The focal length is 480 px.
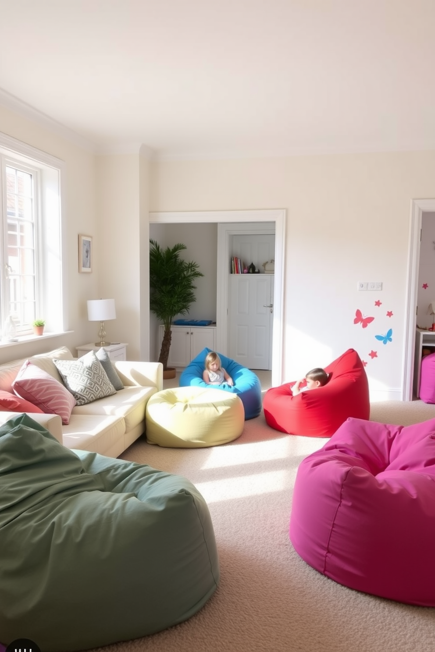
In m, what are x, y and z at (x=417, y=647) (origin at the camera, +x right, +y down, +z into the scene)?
(0.74, 1.19, 1.78)

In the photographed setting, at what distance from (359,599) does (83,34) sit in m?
3.38

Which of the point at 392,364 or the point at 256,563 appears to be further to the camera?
the point at 392,364

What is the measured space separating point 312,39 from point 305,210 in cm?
252

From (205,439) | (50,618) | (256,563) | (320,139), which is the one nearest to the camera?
(50,618)

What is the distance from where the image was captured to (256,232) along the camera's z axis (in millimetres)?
6945

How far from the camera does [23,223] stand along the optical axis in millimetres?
4492

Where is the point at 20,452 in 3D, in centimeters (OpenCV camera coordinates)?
(-86, 55, 210)

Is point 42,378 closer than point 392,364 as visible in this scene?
Yes

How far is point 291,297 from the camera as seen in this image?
18.1 feet

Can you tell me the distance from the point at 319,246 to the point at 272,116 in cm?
157

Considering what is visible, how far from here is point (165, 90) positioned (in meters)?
3.82

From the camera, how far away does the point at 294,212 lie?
5.43m

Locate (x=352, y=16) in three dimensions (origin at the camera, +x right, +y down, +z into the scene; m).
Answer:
(0.75, -1.73, 2.69)

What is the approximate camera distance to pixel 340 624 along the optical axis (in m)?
1.89

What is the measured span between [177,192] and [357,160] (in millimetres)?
2071

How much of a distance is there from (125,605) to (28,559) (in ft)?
1.28

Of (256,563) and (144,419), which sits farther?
(144,419)

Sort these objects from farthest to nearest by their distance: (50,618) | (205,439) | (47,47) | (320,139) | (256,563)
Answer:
(320,139), (205,439), (47,47), (256,563), (50,618)

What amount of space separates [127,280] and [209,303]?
81.1 inches

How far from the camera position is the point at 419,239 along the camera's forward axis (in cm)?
516

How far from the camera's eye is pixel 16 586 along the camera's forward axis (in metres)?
1.71

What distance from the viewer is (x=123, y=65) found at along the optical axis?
11.0ft
